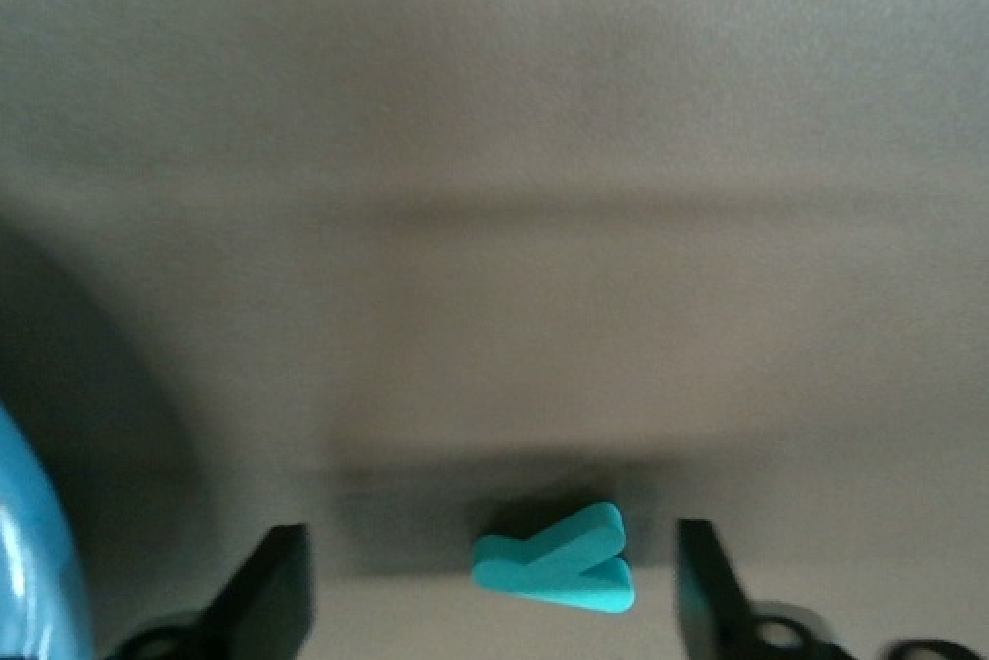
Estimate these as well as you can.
Q: Relative to where the hand is now, is the blue plate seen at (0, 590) left or right?
A: Left.
